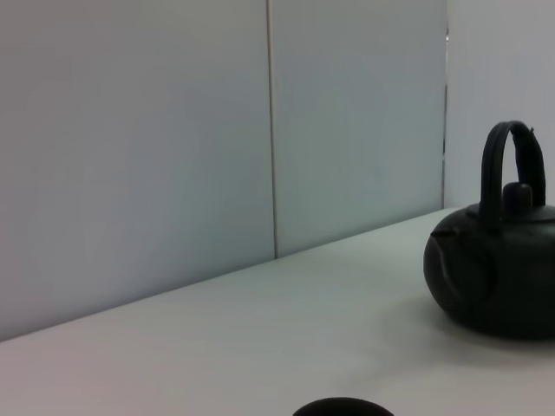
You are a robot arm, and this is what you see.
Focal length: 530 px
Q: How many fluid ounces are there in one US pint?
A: There are 16 US fluid ounces in one US pint.
Q: What distance separates pixel x=227, y=32 from pixel x=301, y=222 in cm?
A: 23.8 centimeters or so.
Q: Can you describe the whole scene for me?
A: A black teapot with a tall arched handle sits on a plain white surface at the right, partly cut off by the edge of the photo. Pale panels with thin seams between them stand behind it. A dark rounded shape also pokes into view at the bottom edge.
Q: checking depth order, the teapot located at x=492, y=277 or the pale panelled wall located at x=173, y=130 nearer the camera?
A: That's the teapot.
Q: distance pixel x=196, y=356 and pixel x=198, y=355
(in cm)
A: About 0.2 centimeters, straight-line.
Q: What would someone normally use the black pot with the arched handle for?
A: It is normally used for brewing and pouring tea.
Q: Between the pale panelled wall located at x=173, y=130 and the teapot located at x=492, y=277, what's the distance in cm?
A: Close to 30.8 centimeters.
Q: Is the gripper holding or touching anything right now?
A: No, nothing appears to be held or touched by the gripper in this view.
